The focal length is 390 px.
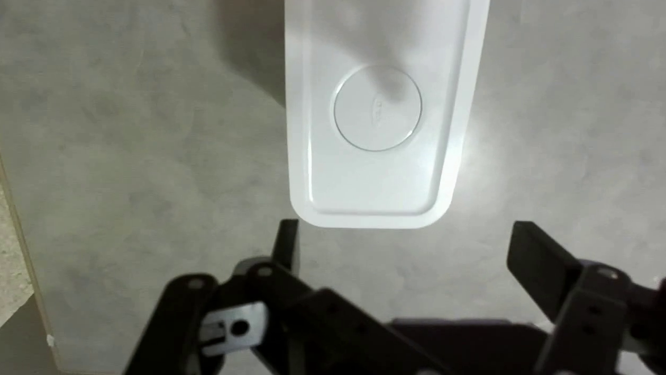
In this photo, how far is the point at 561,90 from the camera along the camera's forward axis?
382 millimetres

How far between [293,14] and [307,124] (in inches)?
2.33

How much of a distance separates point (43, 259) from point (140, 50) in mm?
305

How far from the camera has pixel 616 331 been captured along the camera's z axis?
84 millimetres

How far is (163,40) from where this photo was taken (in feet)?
1.183

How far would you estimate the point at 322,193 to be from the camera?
0.809 ft

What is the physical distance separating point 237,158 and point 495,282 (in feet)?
1.162

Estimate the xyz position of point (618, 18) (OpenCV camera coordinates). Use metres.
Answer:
(0.259, -0.154, 0.352)

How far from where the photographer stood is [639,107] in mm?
390

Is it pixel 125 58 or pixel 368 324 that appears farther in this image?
pixel 125 58

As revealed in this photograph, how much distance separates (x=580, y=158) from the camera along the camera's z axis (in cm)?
41.6

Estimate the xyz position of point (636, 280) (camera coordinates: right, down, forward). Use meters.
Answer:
(0.390, 0.120, 0.494)

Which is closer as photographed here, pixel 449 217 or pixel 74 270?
pixel 449 217

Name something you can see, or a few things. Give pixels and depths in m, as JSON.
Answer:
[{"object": "button", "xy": [377, 111], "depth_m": 0.225}]

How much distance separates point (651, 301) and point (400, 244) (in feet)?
1.182

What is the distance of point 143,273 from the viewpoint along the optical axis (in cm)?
49.1

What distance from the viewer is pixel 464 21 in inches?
8.09

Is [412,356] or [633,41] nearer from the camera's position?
[412,356]
